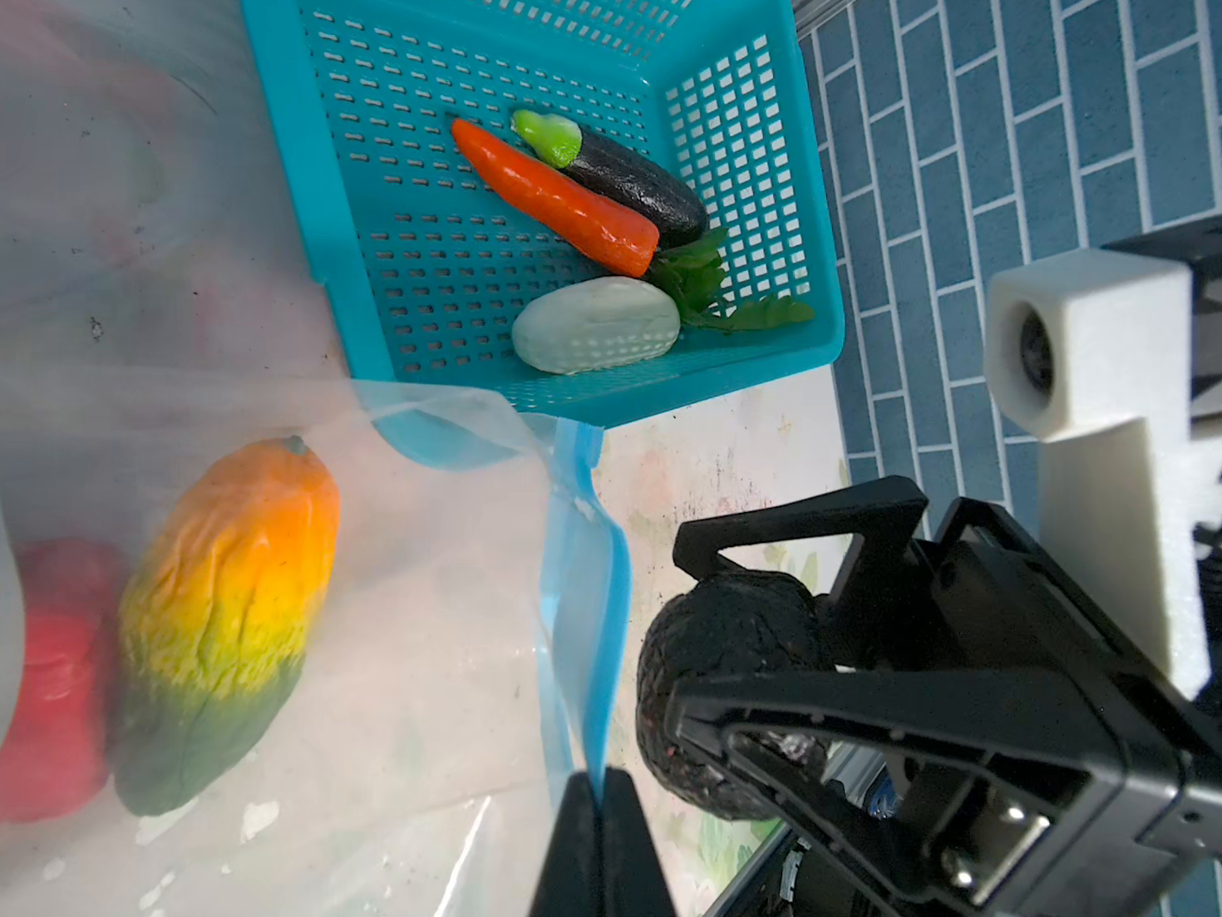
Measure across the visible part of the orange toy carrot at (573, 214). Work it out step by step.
True size: about 12.1 cm
Edges: (461, 153), (652, 257)
Apparent size = sqrt((652 - 461)^2 + (257 - 153)^2) = 217 px
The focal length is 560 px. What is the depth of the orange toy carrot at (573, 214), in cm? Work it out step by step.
Depth = focal length * true size / apparent size = 560 * 12.1 / 217 = 31.2 cm
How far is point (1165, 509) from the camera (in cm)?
10.9
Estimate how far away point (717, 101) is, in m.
0.401
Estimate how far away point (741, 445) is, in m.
0.500
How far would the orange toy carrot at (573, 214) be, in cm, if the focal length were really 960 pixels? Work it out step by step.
Depth = focal length * true size / apparent size = 960 * 12.1 / 217 = 53.5 cm
